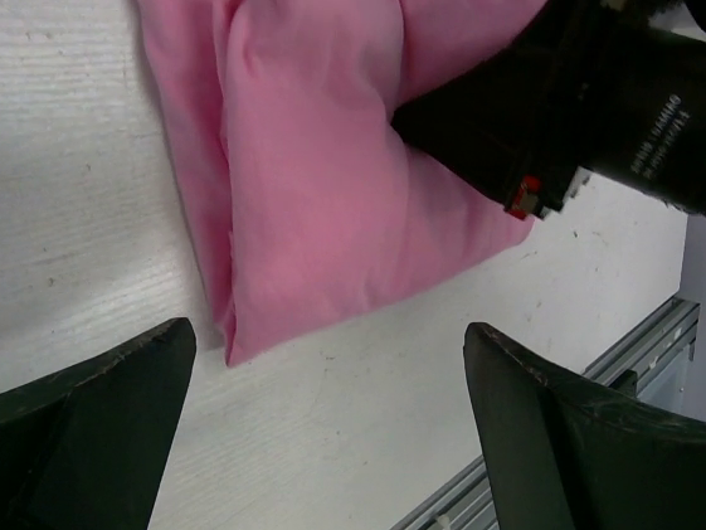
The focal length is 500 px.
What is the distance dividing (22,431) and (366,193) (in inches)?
7.82

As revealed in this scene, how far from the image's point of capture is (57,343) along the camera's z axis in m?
0.191

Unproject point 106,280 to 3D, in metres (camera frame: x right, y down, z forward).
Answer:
(-0.101, 0.006, 0.199)

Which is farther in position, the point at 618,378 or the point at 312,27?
the point at 618,378

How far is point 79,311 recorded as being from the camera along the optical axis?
0.195m

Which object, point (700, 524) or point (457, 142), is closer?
point (700, 524)

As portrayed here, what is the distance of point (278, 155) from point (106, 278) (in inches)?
3.46

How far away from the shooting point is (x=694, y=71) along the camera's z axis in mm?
175

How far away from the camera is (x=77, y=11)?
0.177m

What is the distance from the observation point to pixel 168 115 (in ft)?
0.654

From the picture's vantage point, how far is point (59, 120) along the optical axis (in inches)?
7.04

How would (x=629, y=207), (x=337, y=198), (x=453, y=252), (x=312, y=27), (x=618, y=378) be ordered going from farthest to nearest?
1. (x=618, y=378)
2. (x=629, y=207)
3. (x=453, y=252)
4. (x=337, y=198)
5. (x=312, y=27)

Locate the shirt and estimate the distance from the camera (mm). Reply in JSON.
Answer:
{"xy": [317, 184], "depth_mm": 231}

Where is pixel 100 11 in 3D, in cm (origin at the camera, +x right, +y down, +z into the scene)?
(-9.4, -9.4, 18.2)

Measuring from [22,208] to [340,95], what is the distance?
0.456 ft

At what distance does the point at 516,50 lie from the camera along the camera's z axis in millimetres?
207

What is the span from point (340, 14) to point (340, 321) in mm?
157

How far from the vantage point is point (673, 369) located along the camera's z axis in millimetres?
700
